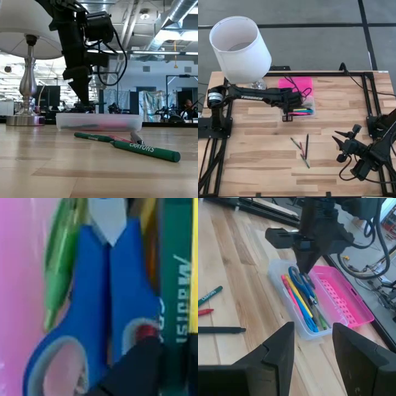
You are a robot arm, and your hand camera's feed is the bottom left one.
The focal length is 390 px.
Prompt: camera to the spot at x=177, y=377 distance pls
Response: Roughly 10.0 centimeters

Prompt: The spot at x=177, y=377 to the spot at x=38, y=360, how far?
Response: Roughly 8.5 centimeters

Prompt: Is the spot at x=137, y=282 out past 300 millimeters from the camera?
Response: No

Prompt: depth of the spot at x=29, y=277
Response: Roughly 17.5 centimeters

